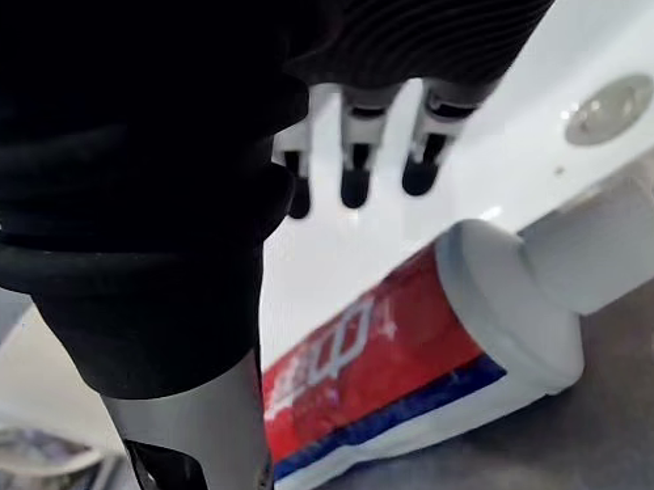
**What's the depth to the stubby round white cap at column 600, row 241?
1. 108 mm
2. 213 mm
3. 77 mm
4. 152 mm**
1

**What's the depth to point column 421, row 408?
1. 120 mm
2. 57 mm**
1

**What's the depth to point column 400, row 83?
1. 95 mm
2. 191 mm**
1

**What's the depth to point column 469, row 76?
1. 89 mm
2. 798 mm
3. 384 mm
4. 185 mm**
1

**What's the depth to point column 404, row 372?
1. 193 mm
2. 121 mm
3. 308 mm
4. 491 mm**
2

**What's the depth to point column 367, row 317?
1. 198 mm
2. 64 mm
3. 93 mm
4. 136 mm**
4

